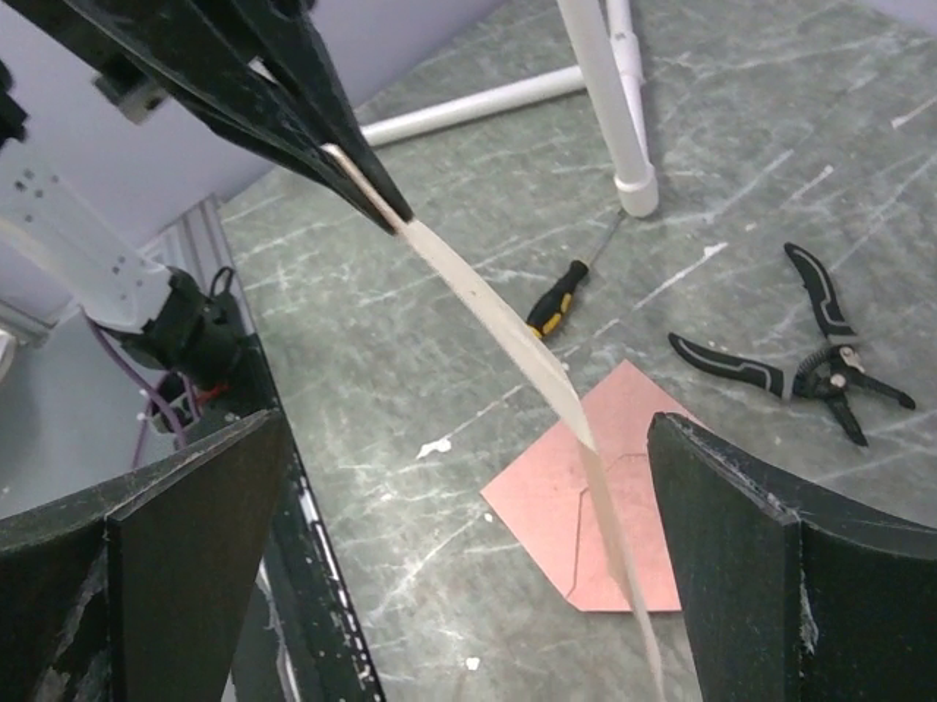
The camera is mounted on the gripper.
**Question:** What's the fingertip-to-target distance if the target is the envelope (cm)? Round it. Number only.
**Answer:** 37

